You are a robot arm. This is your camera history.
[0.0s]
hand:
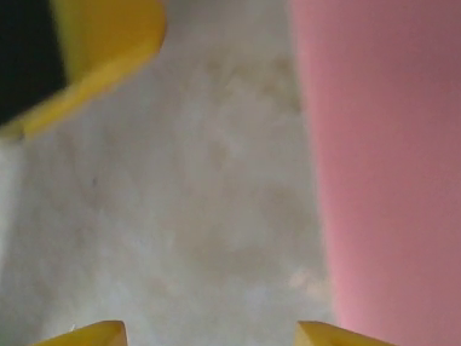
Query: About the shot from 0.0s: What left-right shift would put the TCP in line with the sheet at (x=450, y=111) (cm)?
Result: Right: 8 centimetres.
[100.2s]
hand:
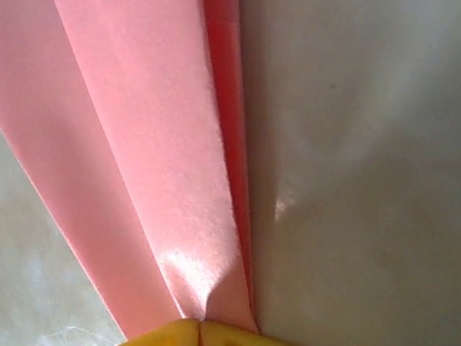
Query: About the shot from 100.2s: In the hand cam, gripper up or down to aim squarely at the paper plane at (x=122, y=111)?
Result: Up.
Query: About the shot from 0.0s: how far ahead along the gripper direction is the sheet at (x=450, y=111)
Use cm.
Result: 7 centimetres.
